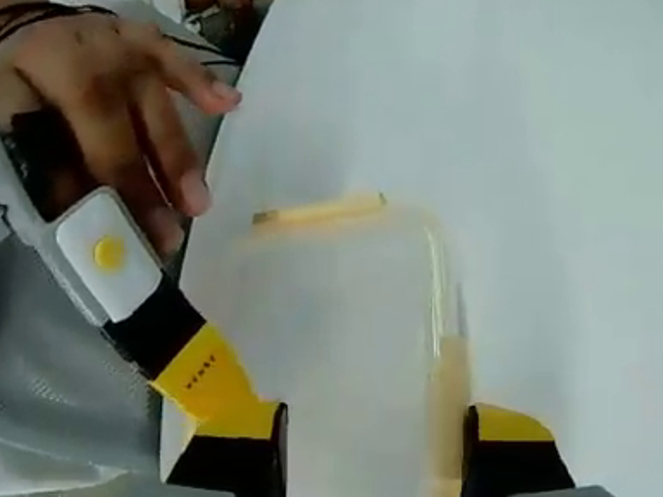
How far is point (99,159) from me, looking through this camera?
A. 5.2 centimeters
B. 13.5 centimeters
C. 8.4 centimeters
C.
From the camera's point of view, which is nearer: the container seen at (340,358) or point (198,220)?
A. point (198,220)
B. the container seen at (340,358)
B.
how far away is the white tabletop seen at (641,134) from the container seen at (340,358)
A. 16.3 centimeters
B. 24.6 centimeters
B.
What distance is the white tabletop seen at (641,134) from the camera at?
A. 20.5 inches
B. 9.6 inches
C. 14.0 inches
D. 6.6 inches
D.
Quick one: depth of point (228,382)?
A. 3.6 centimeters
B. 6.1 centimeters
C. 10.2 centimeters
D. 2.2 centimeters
C.
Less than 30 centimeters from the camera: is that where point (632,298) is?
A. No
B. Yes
B.
